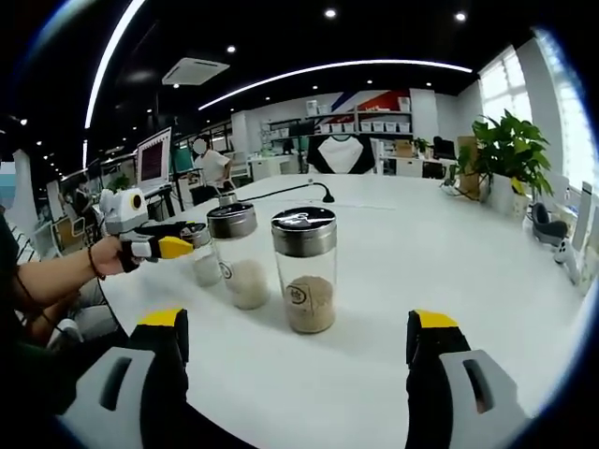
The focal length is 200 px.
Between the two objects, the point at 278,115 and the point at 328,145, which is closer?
the point at 328,145

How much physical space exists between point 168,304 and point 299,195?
0.574 m

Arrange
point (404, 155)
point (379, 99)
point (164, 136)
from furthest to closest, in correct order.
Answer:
point (379, 99)
point (404, 155)
point (164, 136)

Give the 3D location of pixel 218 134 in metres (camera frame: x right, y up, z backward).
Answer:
(-2.668, 3.010, -5.766)

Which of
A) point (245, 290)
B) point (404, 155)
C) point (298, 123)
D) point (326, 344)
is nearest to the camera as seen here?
point (326, 344)

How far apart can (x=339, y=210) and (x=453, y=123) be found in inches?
209.21

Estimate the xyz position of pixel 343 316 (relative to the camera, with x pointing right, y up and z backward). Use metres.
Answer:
(0.052, -0.105, -0.201)

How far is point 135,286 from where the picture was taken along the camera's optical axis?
255 mm

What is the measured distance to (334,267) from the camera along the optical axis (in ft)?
0.538

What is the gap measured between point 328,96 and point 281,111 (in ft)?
5.001

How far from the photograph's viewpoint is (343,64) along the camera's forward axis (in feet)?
8.797

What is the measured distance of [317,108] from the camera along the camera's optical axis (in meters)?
4.720

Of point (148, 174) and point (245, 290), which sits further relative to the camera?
point (148, 174)

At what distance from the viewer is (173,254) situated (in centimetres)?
21.9

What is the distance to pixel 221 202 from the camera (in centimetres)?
42.7

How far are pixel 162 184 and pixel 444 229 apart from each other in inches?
37.35

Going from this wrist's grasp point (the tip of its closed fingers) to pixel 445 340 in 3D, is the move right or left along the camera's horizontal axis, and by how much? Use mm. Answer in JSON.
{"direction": "right", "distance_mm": 56}

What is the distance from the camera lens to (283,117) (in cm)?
541.7

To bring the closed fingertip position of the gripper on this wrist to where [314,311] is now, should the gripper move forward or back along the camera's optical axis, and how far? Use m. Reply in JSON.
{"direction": "forward", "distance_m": 0.040}

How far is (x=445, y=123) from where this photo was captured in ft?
11.266

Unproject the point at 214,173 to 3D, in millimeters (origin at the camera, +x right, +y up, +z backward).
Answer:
(-1077, 650, -2341)

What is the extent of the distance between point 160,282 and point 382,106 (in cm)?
559.1

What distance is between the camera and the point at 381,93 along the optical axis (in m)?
4.015

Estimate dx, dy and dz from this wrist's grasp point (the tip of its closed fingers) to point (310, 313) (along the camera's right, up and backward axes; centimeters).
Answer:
(0.0, -2.8, -4.1)

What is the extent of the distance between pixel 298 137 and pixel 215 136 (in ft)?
11.798

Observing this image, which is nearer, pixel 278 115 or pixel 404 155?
pixel 404 155

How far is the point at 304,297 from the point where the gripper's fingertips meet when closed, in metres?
0.035
